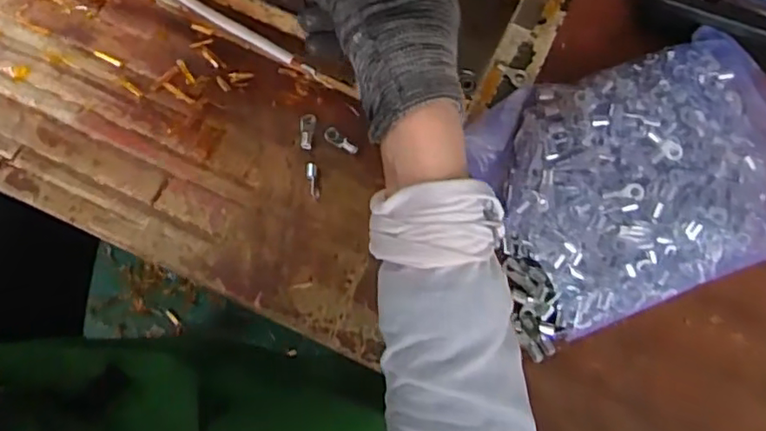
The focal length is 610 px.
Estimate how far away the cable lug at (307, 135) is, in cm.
48.1
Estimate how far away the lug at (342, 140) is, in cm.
47.8
